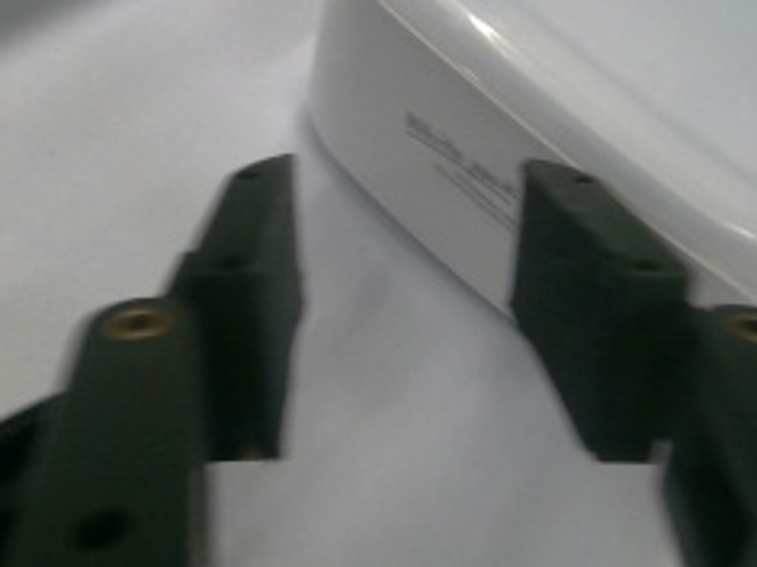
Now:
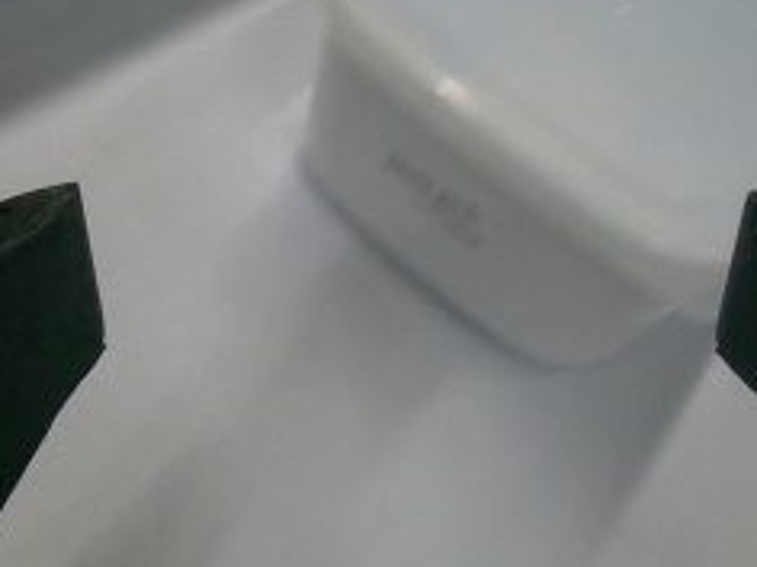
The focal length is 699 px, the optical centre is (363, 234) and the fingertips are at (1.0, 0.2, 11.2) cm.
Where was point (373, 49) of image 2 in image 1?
out of view
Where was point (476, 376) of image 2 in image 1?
[507, 375]
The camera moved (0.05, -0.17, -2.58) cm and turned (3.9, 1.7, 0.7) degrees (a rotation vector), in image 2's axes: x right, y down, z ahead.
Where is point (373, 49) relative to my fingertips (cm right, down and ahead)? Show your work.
Match in image 1: out of view, so can't triangulate
Estimated depth ~ 15.3 cm
Right of the camera = (x - centre x) * depth / focal length = (373 - 363) * 15.3 / 699 = 0.2 cm
Down from the camera = (y - centre y) * depth / focal length = (49 - 234) * 15.3 / 699 = -4.0 cm
Offset = (right, down, depth) - fingertips = (0.2, -4.0, 15.3) - (1.0, 0.2, 11.2) = (-0.8, -4.2, 4.1) cm
If I closed now, would that point be between the fingertips? no
